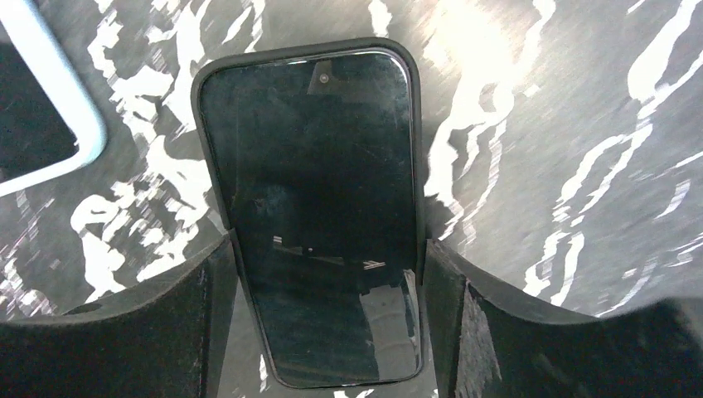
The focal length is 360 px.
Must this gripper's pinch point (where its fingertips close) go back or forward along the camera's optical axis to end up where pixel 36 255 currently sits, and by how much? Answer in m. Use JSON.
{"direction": "forward", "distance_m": 0.019}

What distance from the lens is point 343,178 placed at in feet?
0.428

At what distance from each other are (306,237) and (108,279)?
0.107 metres

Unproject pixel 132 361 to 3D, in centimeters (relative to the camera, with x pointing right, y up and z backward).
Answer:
(-4.3, -3.1, -6.9)

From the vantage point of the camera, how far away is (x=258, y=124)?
124 millimetres

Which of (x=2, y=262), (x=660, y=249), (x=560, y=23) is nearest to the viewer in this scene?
(x=560, y=23)

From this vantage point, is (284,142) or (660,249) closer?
(284,142)

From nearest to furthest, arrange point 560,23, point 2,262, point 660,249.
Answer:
1. point 560,23
2. point 660,249
3. point 2,262

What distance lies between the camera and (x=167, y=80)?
5.18 inches

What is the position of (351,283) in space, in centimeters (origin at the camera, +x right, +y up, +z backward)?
(0.0, -3.3, -14.7)

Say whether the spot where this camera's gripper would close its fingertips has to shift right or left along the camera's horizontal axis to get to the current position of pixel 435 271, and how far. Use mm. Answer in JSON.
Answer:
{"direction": "right", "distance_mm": 37}

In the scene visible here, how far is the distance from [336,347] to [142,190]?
108 millimetres

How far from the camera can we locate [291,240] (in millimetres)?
140

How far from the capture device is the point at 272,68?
4.61 inches

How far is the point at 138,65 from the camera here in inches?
5.13

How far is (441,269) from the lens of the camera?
4.54 inches

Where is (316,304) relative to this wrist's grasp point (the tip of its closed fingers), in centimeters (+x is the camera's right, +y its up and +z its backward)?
(-0.7, -2.5, -0.2)

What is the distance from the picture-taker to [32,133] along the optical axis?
0.433 feet

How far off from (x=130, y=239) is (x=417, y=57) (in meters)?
0.144

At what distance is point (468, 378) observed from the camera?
0.299ft

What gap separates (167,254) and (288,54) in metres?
0.107

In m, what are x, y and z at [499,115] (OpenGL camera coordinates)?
(0.053, 0.031, -0.129)

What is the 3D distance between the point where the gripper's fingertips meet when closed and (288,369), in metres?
0.065

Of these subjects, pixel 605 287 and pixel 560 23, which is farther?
pixel 605 287

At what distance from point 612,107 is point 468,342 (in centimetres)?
10.0

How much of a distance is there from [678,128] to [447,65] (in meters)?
0.086

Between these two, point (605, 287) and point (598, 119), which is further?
point (605, 287)
